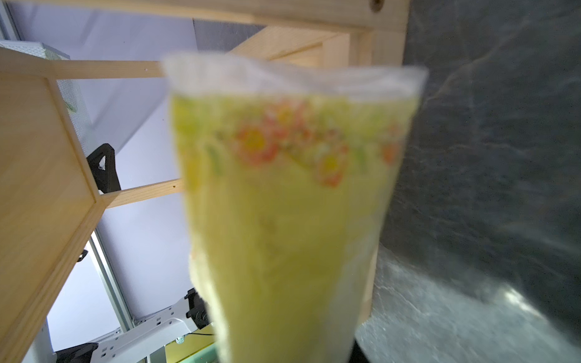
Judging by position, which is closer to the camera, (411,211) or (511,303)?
(511,303)

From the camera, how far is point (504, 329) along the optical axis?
0.260 feet

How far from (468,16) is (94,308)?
40.72 inches

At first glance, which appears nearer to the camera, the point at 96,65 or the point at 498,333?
the point at 498,333

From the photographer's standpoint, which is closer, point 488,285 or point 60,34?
point 488,285

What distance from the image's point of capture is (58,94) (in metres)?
0.235

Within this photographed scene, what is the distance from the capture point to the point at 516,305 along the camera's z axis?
75 mm

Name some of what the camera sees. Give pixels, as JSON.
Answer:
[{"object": "shelf", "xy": [38, 150]}]

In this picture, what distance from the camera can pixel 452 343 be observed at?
0.323 feet

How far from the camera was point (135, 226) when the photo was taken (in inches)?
26.85

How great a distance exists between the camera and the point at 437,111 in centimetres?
8.3

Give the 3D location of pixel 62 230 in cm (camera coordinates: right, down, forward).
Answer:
(-22.8, 4.6, 21.0)

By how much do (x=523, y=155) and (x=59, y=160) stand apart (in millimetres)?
357

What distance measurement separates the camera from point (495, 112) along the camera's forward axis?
0.223 feet

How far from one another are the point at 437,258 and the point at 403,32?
0.093 m

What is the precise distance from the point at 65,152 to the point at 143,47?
47.6cm

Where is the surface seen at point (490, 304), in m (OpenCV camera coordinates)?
(0.077, 0.044, 0.082)

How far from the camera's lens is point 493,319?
0.268 feet
